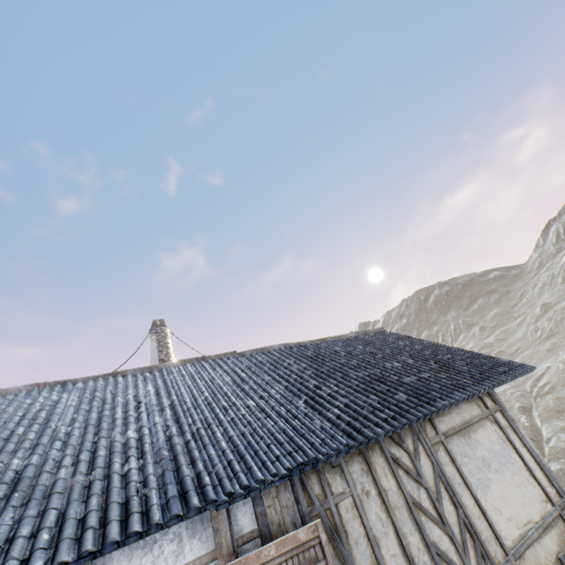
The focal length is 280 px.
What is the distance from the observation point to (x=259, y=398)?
5.36m

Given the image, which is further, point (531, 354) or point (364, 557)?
point (531, 354)

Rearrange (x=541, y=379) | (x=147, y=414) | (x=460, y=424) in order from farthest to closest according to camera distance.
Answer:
(x=541, y=379), (x=460, y=424), (x=147, y=414)

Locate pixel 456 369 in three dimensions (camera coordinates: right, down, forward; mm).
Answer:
(4132, 2061, 6695)

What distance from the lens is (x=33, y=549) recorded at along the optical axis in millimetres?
2512

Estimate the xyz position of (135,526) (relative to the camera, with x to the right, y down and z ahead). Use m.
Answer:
(-1.41, 2.34, 2.70)

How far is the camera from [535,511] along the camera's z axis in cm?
511

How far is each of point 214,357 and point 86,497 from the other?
4.56 meters

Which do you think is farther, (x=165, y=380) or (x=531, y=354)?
(x=531, y=354)

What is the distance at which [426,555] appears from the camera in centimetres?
403

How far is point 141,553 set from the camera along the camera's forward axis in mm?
3049

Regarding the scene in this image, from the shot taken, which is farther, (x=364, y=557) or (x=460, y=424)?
(x=460, y=424)

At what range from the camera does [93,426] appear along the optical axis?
14.6 feet

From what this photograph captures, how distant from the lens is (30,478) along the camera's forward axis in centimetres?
339

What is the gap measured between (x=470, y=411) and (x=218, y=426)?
17.3ft

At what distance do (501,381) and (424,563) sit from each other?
12.7 ft

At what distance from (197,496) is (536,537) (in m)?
5.83

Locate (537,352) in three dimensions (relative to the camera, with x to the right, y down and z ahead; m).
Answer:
(40.68, 11.21, 45.12)

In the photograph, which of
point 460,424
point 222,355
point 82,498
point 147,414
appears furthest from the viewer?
point 222,355

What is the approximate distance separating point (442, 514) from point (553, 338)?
58758 millimetres

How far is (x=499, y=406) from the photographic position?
20.9ft

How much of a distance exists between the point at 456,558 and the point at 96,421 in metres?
5.93

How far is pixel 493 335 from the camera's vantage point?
6384 centimetres
